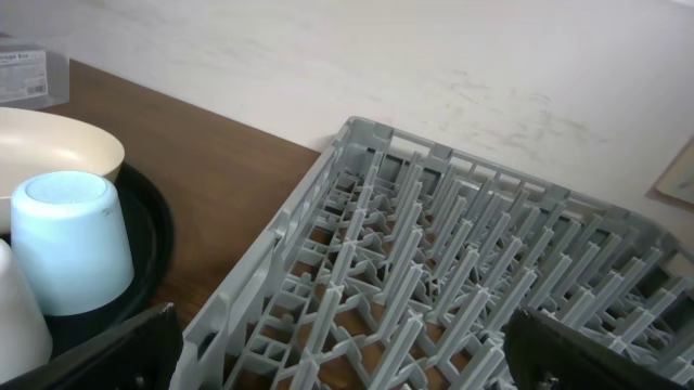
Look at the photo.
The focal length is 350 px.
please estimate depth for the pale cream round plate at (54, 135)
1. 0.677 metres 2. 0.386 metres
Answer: 2
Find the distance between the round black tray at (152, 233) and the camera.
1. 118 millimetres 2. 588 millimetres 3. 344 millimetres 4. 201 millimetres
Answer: 3
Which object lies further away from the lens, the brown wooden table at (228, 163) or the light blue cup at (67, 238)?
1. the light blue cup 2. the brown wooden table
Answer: 2
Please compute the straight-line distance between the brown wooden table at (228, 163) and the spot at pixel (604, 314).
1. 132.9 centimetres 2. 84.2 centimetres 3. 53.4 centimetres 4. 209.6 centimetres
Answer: 3
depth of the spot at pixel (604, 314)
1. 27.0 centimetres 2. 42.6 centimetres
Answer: 2
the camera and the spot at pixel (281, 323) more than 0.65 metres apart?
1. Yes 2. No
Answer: 2
